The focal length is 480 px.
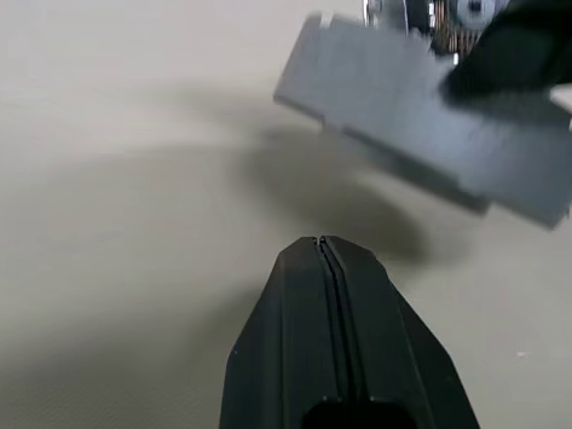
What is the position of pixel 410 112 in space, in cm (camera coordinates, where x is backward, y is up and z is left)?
(-12.2, 2.6, -3.2)

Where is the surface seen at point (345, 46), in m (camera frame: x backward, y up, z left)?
(-0.128, 0.046, -0.016)

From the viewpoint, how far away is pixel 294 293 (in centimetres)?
7.0

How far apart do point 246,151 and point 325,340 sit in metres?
0.119

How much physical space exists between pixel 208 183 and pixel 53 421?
0.286ft

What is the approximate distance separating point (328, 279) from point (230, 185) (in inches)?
3.57

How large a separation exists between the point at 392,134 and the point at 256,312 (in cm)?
6.7

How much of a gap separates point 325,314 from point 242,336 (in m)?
0.014

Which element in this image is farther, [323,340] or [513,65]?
[513,65]

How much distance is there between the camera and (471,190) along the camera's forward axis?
117mm

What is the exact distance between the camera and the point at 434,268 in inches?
5.88

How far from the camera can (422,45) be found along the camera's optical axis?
12.2 cm

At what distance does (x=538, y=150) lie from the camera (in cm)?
11.5

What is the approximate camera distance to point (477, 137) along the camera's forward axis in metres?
0.116

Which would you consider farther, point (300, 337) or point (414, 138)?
point (414, 138)

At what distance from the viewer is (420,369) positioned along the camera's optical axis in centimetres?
6.2

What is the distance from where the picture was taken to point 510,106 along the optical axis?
0.115m

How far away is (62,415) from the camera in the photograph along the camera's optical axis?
0.088 m

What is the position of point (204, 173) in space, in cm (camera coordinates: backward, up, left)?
(-16.0, 1.4, 2.8)
